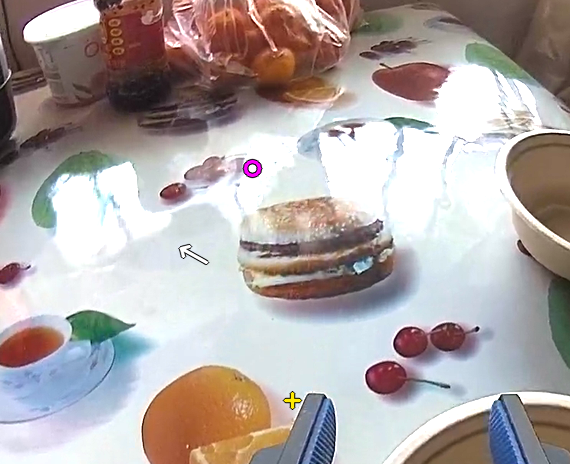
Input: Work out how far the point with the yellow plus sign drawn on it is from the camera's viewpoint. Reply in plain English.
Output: Close to 21.3 cm.
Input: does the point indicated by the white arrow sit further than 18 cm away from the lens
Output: Yes
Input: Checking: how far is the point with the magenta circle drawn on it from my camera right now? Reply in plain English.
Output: The depth is 34.5 cm.
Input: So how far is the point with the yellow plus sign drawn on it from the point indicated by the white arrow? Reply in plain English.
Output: Best guess: 12.3 cm.
